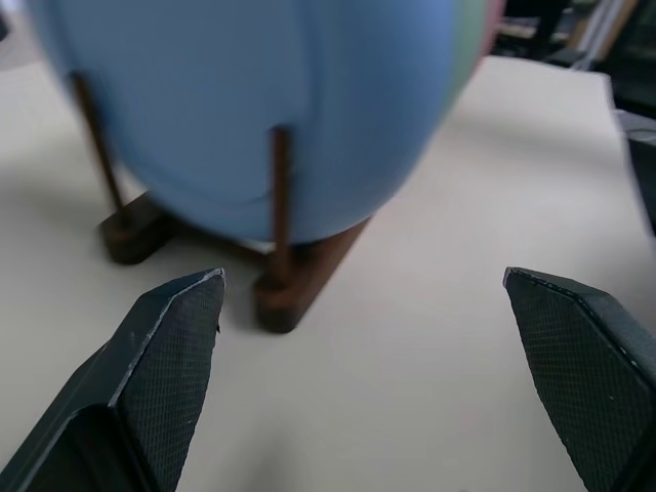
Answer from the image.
Q1. Given the point at (300,310) and the blue plate located at (257,101), return the one closer to the camera.
A1. The blue plate located at (257,101)

Q2. Quick one: depth of the rack rail located at (297,293)?
A2. ~18.6 cm

Q3. Is it the point at (408,51) or the point at (100,71) that's farther from the camera?
A3. The point at (100,71)

Q4. Work out whether the point at (204,315) or the point at (195,17) is the more distant one.
A4. The point at (195,17)

Q5. Quick one: depth of the point at (78,98)?
A5. ~16.7 cm

Q6. Taking depth into account, what's the distance between the point at (204,315) and the rack rail located at (297,293)?
A6. ~9.9 cm

Q7. The point at (326,197) — depth?
A7. ~15.6 cm

